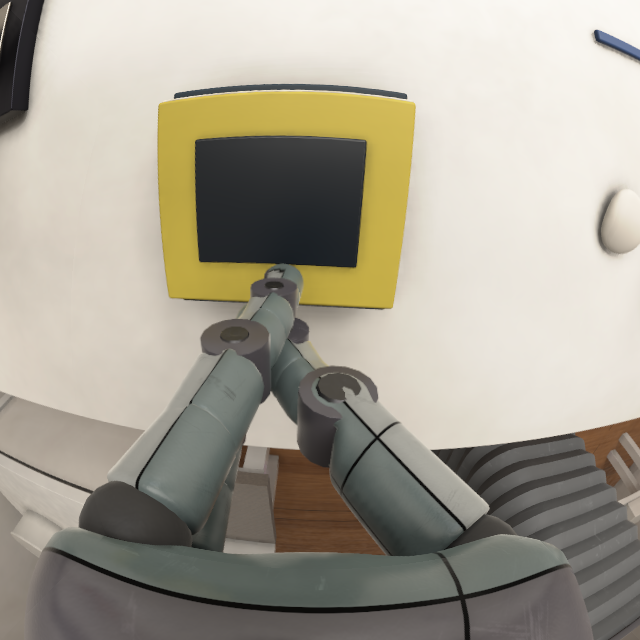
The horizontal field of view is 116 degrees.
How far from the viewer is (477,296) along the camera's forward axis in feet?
0.84

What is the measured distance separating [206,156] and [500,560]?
0.605 ft

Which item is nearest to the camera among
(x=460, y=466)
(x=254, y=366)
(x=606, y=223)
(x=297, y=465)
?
(x=254, y=366)

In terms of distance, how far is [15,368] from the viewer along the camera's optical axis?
1.017ft

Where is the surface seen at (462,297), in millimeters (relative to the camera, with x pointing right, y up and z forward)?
(124, 20, 257)

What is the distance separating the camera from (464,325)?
27.0cm

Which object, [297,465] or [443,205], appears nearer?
[443,205]

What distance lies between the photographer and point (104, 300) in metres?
0.26

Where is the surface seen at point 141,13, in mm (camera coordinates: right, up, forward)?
(-147, 252, 142)

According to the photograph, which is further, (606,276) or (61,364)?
(61,364)

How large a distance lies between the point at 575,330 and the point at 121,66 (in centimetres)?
50.8

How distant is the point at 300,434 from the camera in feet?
0.26

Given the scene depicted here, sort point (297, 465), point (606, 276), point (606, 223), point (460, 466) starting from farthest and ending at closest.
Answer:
1. point (297, 465)
2. point (460, 466)
3. point (606, 276)
4. point (606, 223)

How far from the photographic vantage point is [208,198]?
0.15 metres

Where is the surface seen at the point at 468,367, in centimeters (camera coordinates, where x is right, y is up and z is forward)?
(14.8, -4.7, 29.1)

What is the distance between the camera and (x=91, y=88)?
16.9 centimetres

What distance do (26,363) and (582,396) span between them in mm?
763

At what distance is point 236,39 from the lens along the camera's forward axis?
6.44 inches

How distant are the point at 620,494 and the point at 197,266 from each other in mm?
4041

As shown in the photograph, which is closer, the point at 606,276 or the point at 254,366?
the point at 254,366

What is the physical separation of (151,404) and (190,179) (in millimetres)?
271

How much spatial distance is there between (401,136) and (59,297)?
0.35 metres

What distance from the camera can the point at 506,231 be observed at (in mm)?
229
